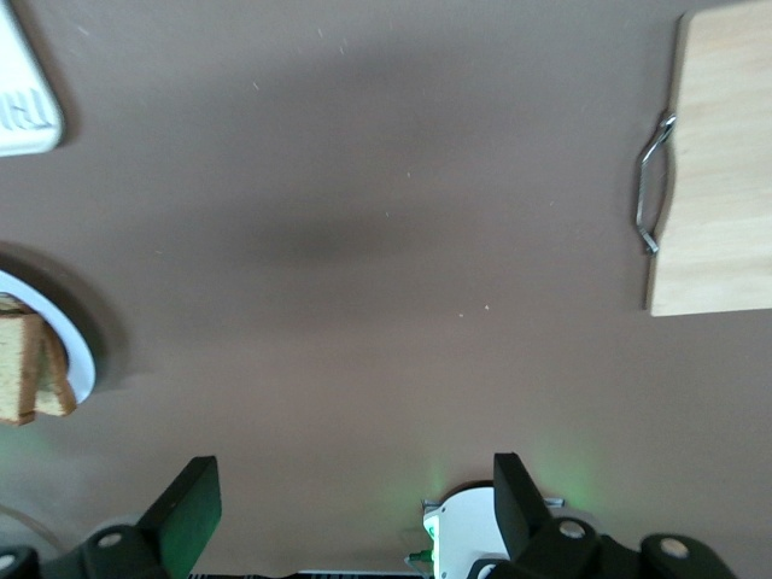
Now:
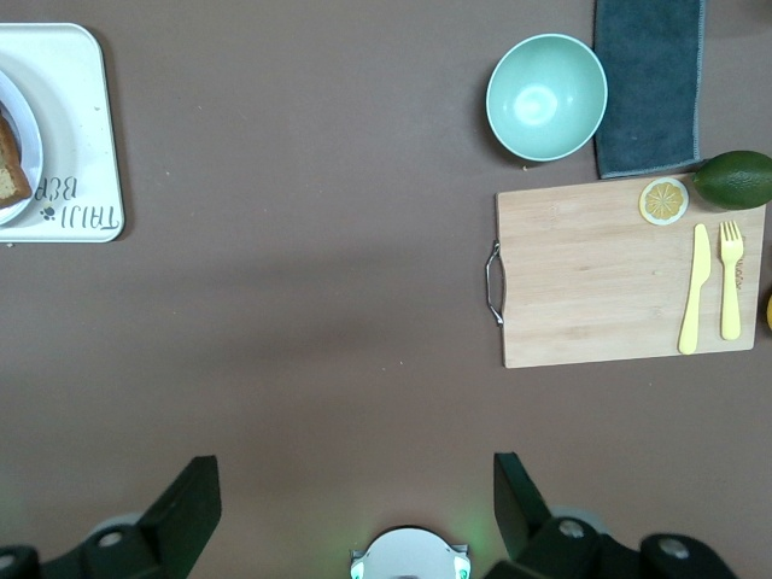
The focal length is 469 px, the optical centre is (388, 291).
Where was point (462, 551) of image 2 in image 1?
[556, 504]
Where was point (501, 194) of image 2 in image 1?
[697, 18]
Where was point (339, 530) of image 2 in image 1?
[408, 480]
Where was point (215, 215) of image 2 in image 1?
[186, 96]
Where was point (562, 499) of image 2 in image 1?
[700, 465]
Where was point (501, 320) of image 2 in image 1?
[654, 247]
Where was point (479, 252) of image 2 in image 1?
[629, 136]
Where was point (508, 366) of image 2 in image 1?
[655, 313]
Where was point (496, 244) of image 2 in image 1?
[666, 119]
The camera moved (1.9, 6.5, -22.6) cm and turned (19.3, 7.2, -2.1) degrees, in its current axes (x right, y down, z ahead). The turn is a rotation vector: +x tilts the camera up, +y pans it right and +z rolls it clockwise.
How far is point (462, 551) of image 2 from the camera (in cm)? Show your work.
Match in image 1: (556, 504)
Lens distortion: small
Corrected for the turn = (556, 504) rotated by (-19.3, -7.2, 2.1) degrees = (512, 731)
Parallax in y = 731 − 551 = 180 px
Pixels from centre = 731 − 291 = 440 px
Depth = (focal length × move down − pixels from centre × move ahead) ÷ parallax = (469 × 6.5 − 440 × (-22.6)) ÷ 180 = (3048.5 − (-9944)) ÷ 180 = 12992.5 ÷ 180 = 72.2 cm
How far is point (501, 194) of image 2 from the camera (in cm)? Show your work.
Match in image 1: (697, 18)
Lens distortion: small
Corrected for the turn = (697, 18) rotated by (-19.3, -7.2, 2.1) degrees = (595, 219)
Parallax in x = 595 − 501 = 94 px
Pixels from centre = 595 − 388 = 207 px
Depth = (focal length × move right − pixels from centre × move ahead) ÷ parallax = (469 × 1.9 − 207 × (-22.6)) ÷ 94 = (891.1 − (-4678.2)) ÷ 94 = 5569.3 ÷ 94 = 59.2 cm
